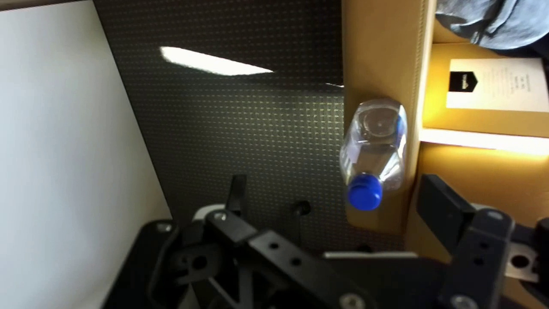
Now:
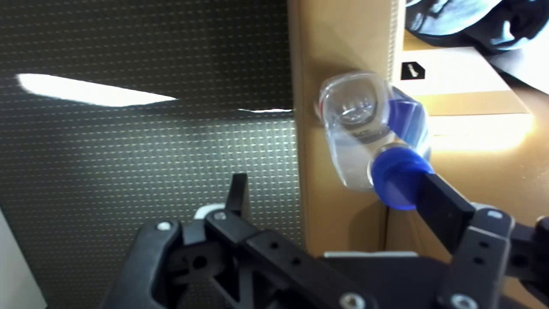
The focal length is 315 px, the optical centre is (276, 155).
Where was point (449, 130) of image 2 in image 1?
[478, 144]
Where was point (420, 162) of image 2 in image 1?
[372, 187]
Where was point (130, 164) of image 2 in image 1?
[234, 122]
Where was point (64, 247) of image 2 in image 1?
[185, 180]
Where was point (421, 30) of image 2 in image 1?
[480, 44]
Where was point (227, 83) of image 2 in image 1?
[318, 60]
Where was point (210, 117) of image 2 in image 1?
[300, 88]
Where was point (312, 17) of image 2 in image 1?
[354, 58]
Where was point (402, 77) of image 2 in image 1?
[450, 88]
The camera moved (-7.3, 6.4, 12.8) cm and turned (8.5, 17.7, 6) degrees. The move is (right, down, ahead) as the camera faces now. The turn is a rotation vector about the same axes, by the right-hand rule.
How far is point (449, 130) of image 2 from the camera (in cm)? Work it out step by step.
In image 1: (478, 144)
Lens distortion: small
With the camera's turn undone = (478, 144) rotated by (-8.5, -17.7, -6) degrees = (361, 176)
Shift in x = 361 - 449 = -88 px
Pixels from centre = 361 - 276 = 85 px
Depth = (focal length * move right - pixels from centre * move ahead) / shift = (315 * (-7.3) - 85 * 12.8) / (-88) = (-2299.5 - 1088) / (-88) = -3387.5 / (-88) = 38.5 cm
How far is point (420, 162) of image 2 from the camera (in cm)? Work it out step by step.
In image 1: (372, 187)
Lens distortion: small
With the camera's turn undone = (372, 187) rotated by (-8.5, -17.7, -6) degrees = (278, 228)
Shift in x = 278 - 420 = -142 px
Pixels from centre = 278 - 276 = 2 px
Depth = (focal length * move right - pixels from centre * move ahead) / shift = (315 * (-7.3) - 2 * 12.8) / (-142) = (-2299.5 - 25.6) / (-142) = -2325.1 / (-142) = 16.4 cm
